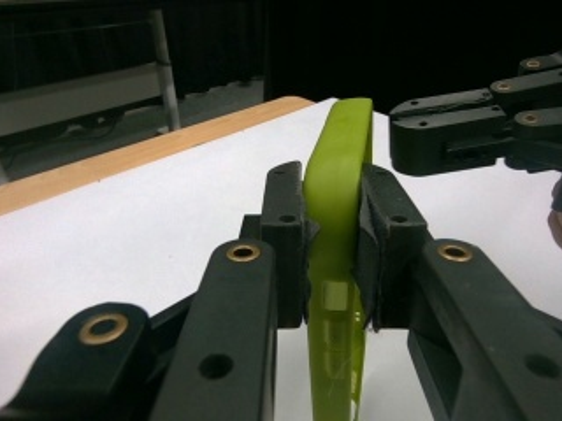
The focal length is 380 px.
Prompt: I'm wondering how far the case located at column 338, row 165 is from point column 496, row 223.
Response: roughly 0.334 m

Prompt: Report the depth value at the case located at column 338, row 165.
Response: roughly 0.101 m

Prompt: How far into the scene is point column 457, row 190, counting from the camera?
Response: roughly 0.416 m

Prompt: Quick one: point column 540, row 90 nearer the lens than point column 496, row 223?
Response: yes

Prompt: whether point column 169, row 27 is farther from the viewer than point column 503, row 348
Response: yes

